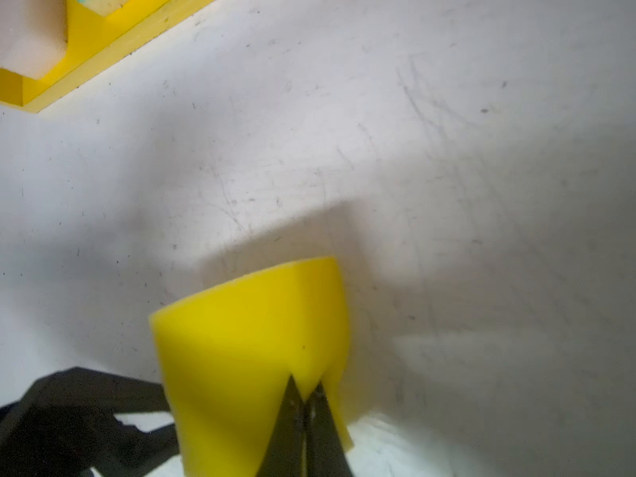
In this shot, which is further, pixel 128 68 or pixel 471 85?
pixel 128 68

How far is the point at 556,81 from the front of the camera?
7.8 centimetres

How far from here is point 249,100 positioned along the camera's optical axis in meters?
0.13

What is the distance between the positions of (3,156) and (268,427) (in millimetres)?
479

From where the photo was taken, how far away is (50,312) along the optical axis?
0.26 metres

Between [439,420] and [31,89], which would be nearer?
[439,420]

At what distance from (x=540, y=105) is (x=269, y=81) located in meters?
0.10

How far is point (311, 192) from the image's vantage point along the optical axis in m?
0.11

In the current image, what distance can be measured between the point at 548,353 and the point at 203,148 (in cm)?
16.4

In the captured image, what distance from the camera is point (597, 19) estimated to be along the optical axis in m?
0.07

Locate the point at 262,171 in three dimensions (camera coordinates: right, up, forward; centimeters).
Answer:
(-2.7, 3.0, 12.5)

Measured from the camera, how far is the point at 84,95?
0.702 feet

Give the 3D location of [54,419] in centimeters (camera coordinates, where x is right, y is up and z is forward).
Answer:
(-11.5, -7.4, 11.2)

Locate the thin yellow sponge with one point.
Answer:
(254, 338)

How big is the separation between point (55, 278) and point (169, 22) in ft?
0.81

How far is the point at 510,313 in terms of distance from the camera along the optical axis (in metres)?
0.09

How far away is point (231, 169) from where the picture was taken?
5.32 inches

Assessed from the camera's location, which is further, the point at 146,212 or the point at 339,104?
the point at 146,212
